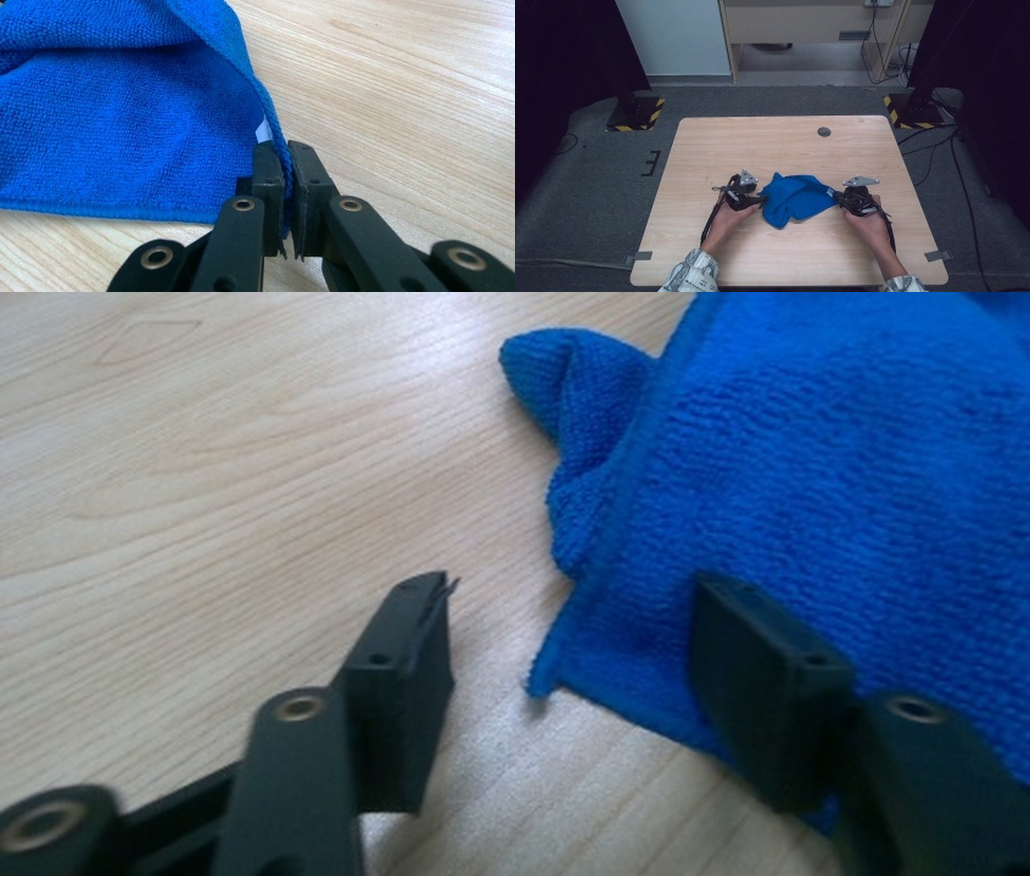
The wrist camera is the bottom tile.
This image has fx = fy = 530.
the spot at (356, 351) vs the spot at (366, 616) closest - the spot at (366, 616)
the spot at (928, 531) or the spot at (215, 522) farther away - the spot at (215, 522)
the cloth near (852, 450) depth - 10.0 centimetres
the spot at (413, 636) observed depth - 7.5 centimetres
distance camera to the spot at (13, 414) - 14.1 centimetres
